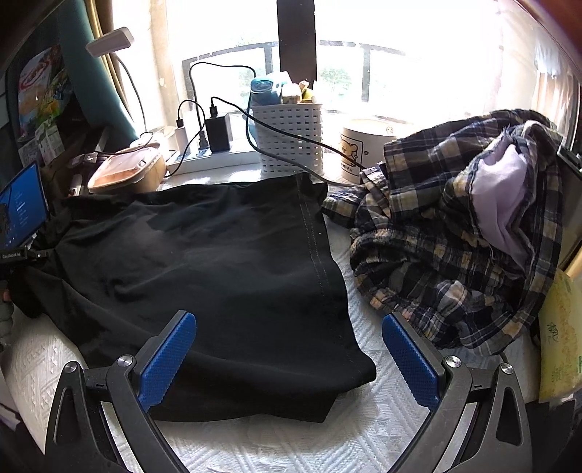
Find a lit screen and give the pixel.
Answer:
(22, 211)

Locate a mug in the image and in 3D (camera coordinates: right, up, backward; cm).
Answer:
[367, 146], at (10.1, 13.0, -24.9)

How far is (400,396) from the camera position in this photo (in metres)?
0.116

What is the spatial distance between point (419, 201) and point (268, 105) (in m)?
0.210

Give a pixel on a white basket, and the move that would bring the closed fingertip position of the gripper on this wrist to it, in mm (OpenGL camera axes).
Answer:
(289, 142), offset (1, 174, -136)

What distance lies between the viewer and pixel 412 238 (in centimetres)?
15.3

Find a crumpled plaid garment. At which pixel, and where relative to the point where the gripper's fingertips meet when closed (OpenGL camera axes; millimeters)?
(455,237), offset (126, 45, -6)

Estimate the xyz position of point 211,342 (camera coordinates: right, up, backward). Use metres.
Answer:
(-0.053, -0.065, -0.140)

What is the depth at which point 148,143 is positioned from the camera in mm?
326

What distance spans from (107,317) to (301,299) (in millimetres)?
167

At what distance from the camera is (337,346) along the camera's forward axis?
0.140m

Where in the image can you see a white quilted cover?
[291,444]

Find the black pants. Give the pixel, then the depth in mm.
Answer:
[218, 262], 189 mm

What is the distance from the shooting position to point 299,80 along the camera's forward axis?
30.9 centimetres

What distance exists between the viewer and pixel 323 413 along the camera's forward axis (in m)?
0.112

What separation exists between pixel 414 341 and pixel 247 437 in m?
0.119

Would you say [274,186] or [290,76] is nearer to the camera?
[274,186]

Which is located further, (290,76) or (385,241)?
(290,76)

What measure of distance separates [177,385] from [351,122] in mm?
358

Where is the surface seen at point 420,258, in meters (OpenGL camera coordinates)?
(0.098, -0.007, -0.145)

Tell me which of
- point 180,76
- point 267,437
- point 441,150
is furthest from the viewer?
point 180,76

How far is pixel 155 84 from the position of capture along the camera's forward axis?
123.9 cm

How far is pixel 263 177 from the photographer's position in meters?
0.322
